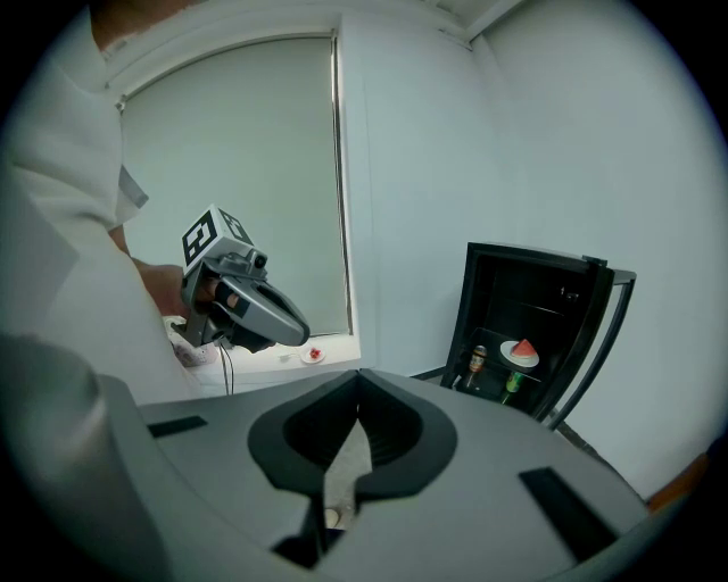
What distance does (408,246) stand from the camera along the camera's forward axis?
2.851 ft

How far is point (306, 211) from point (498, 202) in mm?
1203

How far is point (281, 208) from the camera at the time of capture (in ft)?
2.624

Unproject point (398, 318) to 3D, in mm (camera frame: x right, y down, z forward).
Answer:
(202, 174, 989)

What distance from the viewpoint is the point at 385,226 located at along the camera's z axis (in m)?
0.813

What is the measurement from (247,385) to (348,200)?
4.035 ft

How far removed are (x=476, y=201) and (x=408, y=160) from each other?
483mm

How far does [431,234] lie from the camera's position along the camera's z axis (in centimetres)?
87.7

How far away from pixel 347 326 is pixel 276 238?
69.5 centimetres

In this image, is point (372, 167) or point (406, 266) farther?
point (406, 266)

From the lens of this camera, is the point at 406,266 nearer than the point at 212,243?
No

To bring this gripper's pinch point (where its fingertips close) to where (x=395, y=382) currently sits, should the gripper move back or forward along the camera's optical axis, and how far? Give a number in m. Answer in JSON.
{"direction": "back", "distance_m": 0.020}

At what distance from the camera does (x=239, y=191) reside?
2.346ft

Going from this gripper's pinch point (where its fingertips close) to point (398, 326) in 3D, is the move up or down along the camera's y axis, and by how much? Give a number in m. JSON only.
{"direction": "down", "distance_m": 0.173}

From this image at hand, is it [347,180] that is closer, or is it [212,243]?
[212,243]

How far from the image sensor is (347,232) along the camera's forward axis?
0.841m

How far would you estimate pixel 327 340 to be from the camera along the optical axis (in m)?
1.129

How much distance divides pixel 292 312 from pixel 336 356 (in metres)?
0.926

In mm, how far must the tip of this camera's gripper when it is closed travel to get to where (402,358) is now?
1108

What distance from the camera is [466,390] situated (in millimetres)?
745

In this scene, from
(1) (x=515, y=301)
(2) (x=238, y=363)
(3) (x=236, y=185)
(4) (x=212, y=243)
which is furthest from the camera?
(2) (x=238, y=363)

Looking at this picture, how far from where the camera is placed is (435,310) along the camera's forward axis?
1.041 metres

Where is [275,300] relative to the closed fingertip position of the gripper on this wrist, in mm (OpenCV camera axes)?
(-98, -39, 85)

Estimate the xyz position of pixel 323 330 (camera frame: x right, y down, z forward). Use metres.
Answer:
(-0.267, 0.269, 1.094)

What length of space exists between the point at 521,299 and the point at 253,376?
4.716 feet

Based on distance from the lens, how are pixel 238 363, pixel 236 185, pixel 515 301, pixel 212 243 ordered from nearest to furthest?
pixel 212 243
pixel 515 301
pixel 236 185
pixel 238 363

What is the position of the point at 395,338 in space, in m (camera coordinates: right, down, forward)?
(0.191, 0.302, 1.028)
